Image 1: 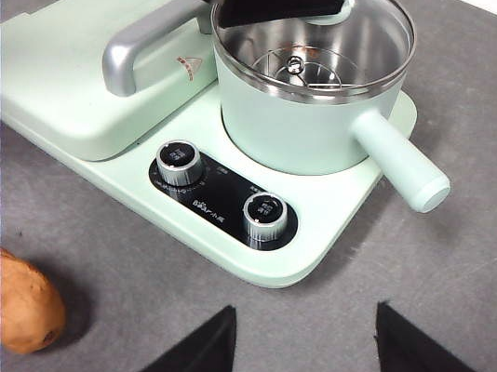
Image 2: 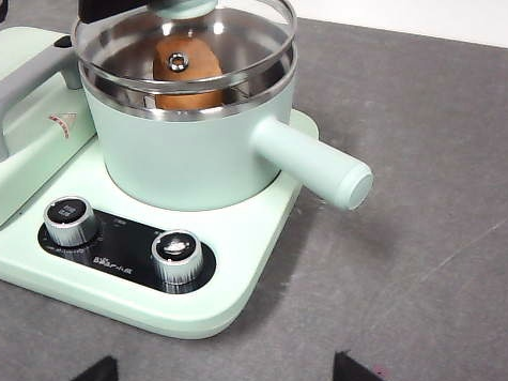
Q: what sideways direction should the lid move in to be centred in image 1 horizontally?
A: left
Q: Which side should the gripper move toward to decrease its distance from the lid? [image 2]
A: left
